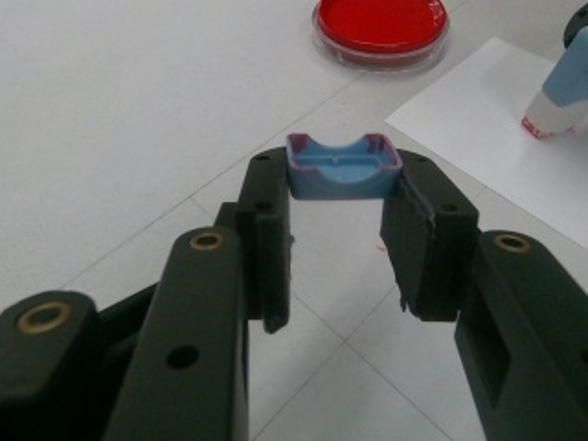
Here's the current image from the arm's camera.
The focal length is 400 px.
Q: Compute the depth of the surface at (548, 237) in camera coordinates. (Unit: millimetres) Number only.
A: 159
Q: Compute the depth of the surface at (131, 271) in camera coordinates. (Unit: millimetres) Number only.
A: 159
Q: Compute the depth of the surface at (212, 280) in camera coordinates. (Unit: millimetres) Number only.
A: 66
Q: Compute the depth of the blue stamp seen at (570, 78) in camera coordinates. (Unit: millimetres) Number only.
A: 162
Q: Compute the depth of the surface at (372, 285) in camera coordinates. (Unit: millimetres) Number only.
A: 151
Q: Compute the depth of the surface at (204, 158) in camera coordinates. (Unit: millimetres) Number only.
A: 192
